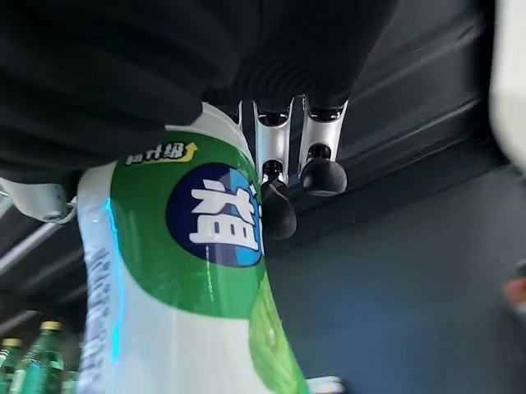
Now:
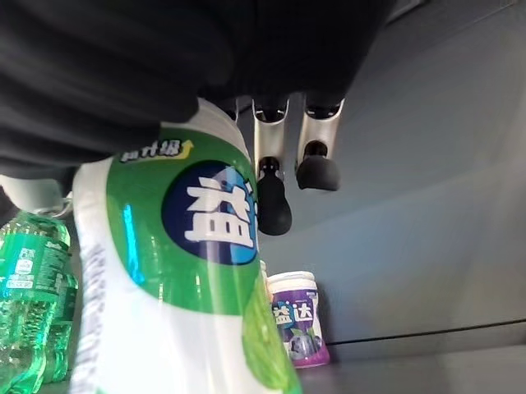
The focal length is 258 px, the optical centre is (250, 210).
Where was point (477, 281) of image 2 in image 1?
[460, 378]
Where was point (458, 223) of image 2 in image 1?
[446, 330]
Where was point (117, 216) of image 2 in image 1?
moved
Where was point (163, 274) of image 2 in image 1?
moved
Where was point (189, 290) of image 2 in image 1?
moved
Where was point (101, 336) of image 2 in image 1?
on the gripper
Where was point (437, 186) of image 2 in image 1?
[429, 299]
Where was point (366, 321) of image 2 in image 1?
out of view
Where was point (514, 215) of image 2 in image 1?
[485, 328]
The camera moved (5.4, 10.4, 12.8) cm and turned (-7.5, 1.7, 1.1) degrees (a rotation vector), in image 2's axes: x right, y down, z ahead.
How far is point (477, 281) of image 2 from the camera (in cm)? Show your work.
In image 1: (460, 378)
Lens distortion: small
Corrected for the turn = (460, 378) rotated by (7.5, -1.7, -1.1) degrees = (436, 327)
Parallax in y = 327 - 281 = 46 px
Pixels from centre = 327 - 210 = 117 px
Depth = (focal length * move down - pixels from centre * move ahead) / parallax = (258 * 10.4 - 117 * 12.8) / 46 = (2683.2 - 1497.6) / 46 = 1185.6 / 46 = 25.8 cm
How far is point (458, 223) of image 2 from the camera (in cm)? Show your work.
In image 1: (446, 330)
Lens distortion: small
Corrected for the turn = (446, 330) rotated by (7.5, -1.7, -1.1) degrees = (427, 286)
Parallax in y = 286 - 223 = 63 px
Pixels from centre = 286 - 210 = 76 px
Depth = (focal length * move down - pixels from centre * move ahead) / parallax = (258 * 10.4 - 76 * 12.8) / 63 = (2683.2 - 972.8) / 63 = 1710.4 / 63 = 27.1 cm
